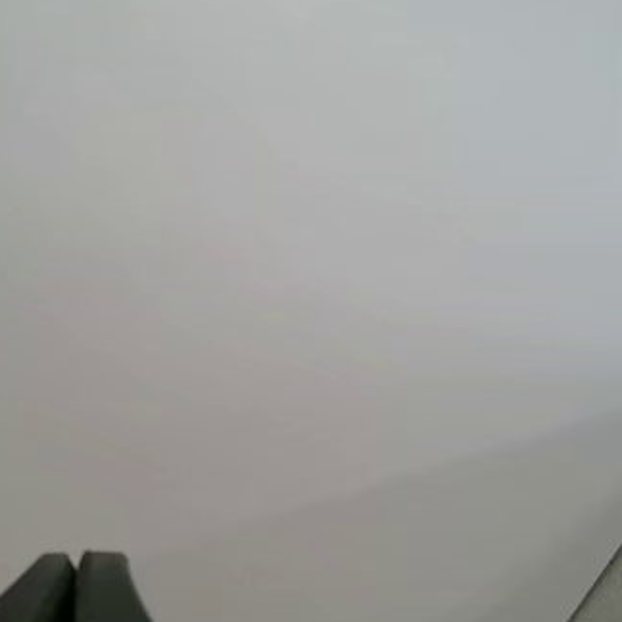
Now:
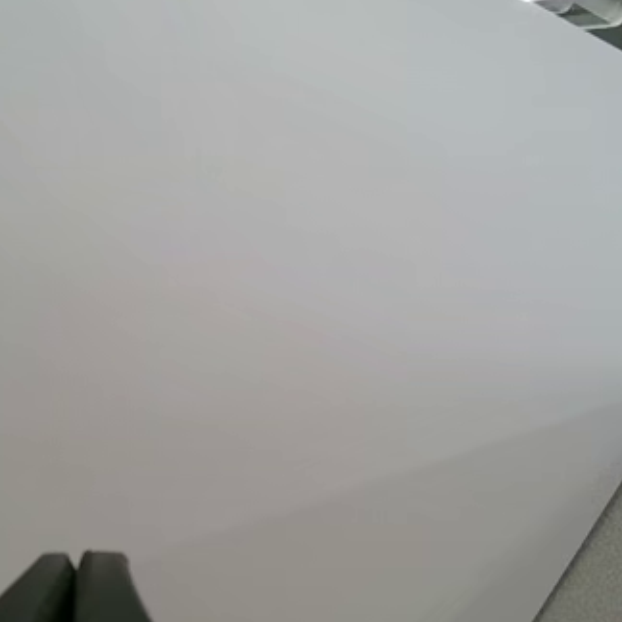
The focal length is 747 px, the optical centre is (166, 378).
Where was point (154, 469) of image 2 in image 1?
[187, 458]
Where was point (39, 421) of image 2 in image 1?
[70, 406]
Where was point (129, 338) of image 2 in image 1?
[165, 322]
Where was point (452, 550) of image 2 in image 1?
[489, 545]
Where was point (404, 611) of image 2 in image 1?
[437, 607]
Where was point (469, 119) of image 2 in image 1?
[527, 97]
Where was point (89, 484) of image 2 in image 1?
[119, 472]
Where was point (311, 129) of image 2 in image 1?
[362, 105]
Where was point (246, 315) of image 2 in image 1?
[287, 300]
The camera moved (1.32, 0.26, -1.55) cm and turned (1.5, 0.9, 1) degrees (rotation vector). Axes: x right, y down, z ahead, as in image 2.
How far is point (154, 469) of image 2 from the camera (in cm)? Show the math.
In image 1: (187, 458)
Lens distortion: small
With the camera's turn undone = (187, 458) rotated by (-1.5, -0.9, -1) degrees = (177, 478)
Parallax in x = 177 - 154 = 23 px
Pixels from centre = 177 - 166 = 11 px
Depth = (focal length × move right - pixels from centre × move ahead) / parallax = (747 × 1.32 - 11 × (-1.55)) / 23 = (986.04 - (-17.05)) / 23 = 1003.09 / 23 = 43.6 cm
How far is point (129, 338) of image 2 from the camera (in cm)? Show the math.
In image 1: (165, 322)
Lens distortion: small
With the camera's turn undone = (165, 322) rotated by (-1.5, -0.9, -1) degrees = (152, 342)
Parallax in x = 152 - 129 = 23 px
Pixels from centre = 152 - 166 = -14 px
Depth = (focal length × move right - pixels from centre × move ahead) / parallax = (747 × 1.32 - (-14) × (-1.55)) / 23 = (986.04 - 21.7) / 23 = 964.34 / 23 = 41.9 cm
